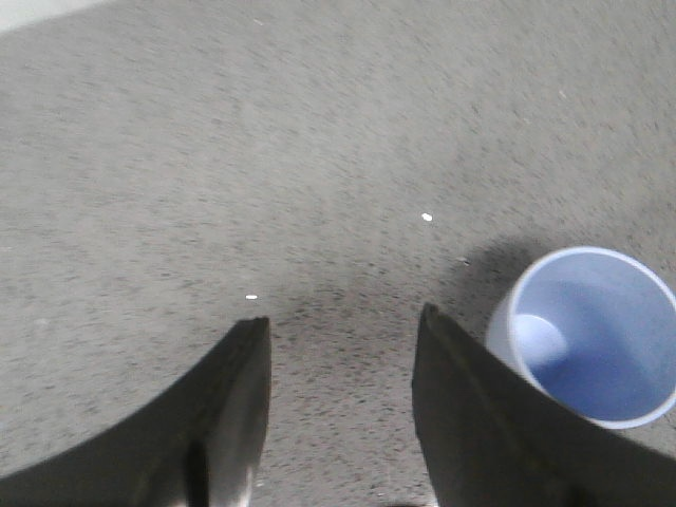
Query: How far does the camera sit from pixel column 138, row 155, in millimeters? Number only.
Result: 381
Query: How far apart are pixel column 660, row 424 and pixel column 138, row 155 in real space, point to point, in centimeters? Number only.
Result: 38.6
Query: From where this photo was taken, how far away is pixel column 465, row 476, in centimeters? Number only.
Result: 8.9
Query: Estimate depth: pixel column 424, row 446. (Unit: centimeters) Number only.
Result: 11.1
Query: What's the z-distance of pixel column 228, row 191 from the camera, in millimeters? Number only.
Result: 370
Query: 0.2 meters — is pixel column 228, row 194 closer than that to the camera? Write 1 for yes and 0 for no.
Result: 0
